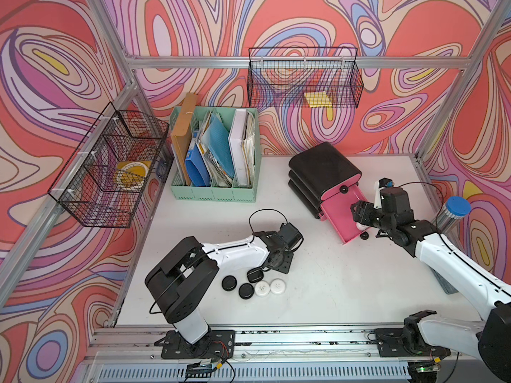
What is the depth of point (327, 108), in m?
1.096
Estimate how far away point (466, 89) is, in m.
0.962
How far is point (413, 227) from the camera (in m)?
0.603
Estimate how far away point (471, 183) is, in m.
0.934
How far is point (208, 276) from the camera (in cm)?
45.1
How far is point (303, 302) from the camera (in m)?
0.832
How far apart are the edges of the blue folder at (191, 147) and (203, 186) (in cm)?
16.0
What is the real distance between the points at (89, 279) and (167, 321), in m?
0.481
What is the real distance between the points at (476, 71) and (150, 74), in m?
1.156
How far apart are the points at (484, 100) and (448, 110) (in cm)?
20.4
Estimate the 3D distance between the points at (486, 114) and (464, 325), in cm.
67.3
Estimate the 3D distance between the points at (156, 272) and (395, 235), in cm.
51.6
